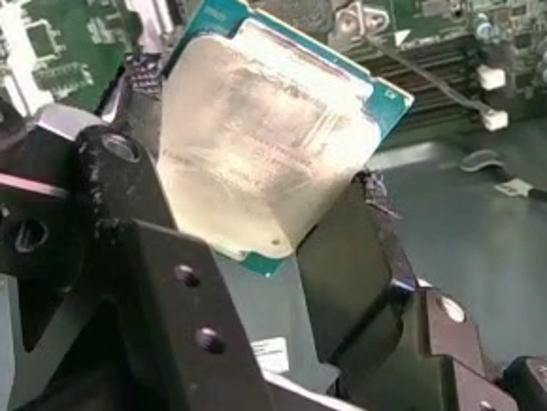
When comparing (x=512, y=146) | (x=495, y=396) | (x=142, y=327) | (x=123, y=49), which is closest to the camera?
(x=142, y=327)

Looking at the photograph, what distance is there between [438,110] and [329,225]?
0.196m

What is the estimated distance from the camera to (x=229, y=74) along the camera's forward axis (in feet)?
0.448

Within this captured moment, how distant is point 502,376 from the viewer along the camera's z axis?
0.386ft

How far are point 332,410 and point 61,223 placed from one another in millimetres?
46

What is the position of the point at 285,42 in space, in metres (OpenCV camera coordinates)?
(0.002, -0.030, 0.137)

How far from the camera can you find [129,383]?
0.250ft

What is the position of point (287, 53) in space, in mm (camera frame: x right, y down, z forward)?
(2, -28, 137)

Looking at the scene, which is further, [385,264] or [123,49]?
[123,49]

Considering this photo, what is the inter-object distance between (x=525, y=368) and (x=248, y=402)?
58 millimetres

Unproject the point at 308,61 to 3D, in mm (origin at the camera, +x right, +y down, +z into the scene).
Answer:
(6, -26, 138)

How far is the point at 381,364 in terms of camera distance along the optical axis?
0.117 meters

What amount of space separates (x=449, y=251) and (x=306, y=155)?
6.31 inches

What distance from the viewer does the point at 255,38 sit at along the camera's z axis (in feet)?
0.443

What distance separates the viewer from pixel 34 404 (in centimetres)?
7.0

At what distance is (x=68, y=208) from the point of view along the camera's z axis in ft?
0.348

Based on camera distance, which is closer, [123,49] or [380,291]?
[380,291]

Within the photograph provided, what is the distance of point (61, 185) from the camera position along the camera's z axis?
10.7 centimetres

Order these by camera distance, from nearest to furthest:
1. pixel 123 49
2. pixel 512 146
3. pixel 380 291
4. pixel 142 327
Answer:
1. pixel 142 327
2. pixel 380 291
3. pixel 123 49
4. pixel 512 146

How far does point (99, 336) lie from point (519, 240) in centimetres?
23.1

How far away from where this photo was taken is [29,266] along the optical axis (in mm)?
104

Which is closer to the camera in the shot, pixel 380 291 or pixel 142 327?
pixel 142 327

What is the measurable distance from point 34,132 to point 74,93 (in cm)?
21.6
